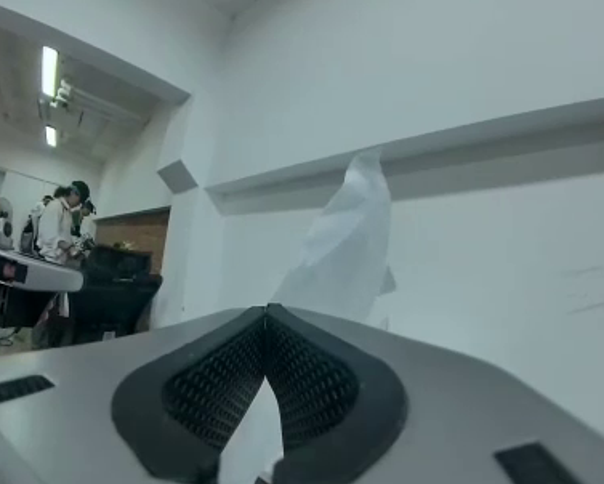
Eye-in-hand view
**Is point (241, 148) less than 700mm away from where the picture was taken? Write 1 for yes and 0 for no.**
0

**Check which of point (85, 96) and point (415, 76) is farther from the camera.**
point (85, 96)

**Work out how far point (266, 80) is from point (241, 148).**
413mm

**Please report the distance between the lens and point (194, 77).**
1337mm

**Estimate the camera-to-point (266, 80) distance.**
1122mm

